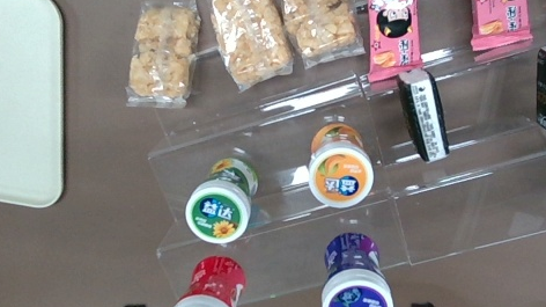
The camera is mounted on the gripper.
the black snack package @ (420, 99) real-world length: 3.3 in
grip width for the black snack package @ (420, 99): 1.2 in
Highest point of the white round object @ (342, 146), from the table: 6.7 in
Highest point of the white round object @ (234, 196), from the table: 6.7 in
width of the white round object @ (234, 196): 2.1 in
